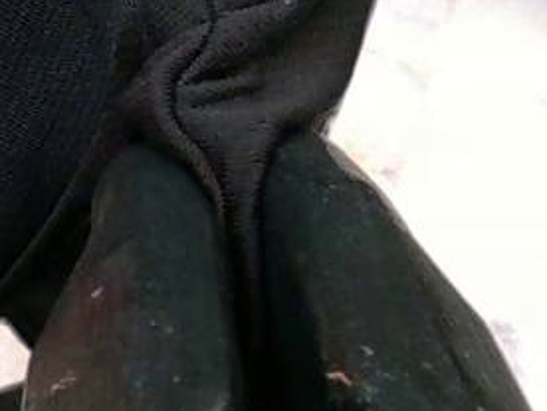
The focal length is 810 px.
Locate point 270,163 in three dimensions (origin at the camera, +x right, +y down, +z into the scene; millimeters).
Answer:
(0, -4, 78)

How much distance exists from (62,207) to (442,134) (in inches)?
39.28

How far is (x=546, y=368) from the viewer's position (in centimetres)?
92.3

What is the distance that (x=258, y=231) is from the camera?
0.243 feet

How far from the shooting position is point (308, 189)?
0.237 ft

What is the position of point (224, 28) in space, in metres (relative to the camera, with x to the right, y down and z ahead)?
(-0.005, -0.018, 0.084)

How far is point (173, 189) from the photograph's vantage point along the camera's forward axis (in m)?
0.073

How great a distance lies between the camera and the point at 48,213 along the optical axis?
101 mm

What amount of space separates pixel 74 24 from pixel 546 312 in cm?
93.5

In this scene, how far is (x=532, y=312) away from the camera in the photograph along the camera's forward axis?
95.5 centimetres

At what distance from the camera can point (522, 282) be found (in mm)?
971

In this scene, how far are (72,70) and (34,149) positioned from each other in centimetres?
1.1

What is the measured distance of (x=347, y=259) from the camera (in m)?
0.065

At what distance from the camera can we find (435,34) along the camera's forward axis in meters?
1.139

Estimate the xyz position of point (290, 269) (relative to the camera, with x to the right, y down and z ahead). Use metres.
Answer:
(0.001, 0.005, 0.067)
